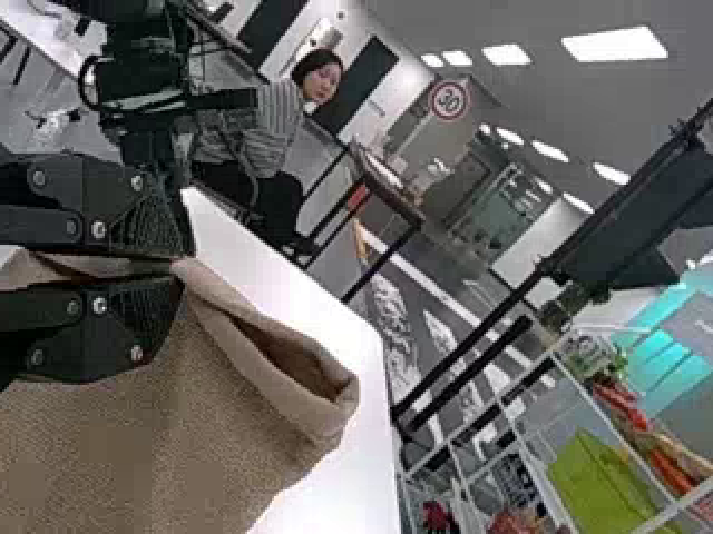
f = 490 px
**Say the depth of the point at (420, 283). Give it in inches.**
Around 228.6 in.

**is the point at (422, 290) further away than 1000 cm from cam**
No.

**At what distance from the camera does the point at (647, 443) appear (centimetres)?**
Around 140.7 cm.

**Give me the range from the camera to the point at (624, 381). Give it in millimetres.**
Around 1718 mm.

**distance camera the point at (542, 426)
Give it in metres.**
Around 2.064 m.

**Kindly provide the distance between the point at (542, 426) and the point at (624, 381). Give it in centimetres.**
Around 46.7 cm.

